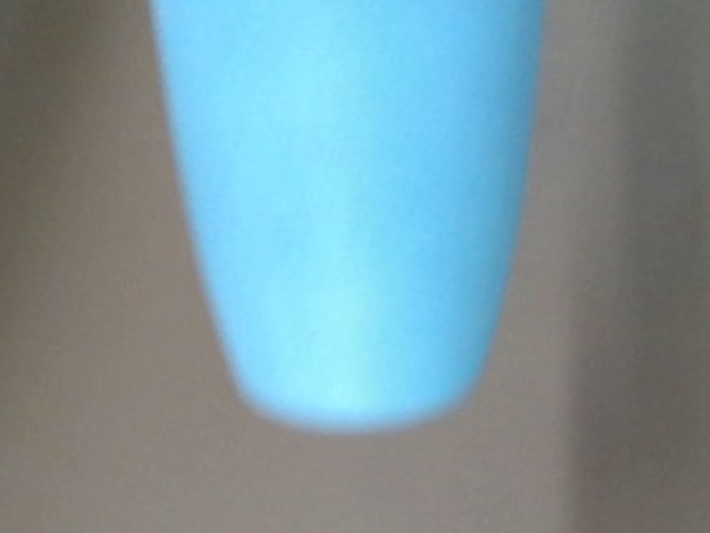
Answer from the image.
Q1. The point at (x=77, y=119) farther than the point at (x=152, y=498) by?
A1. 14.1 cm

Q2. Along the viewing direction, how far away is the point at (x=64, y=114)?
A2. 66.8 cm

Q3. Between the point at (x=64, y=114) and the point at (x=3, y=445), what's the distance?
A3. 22.9 cm

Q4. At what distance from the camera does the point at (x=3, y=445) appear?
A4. 55.8 cm

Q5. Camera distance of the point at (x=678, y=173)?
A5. 54.7 cm

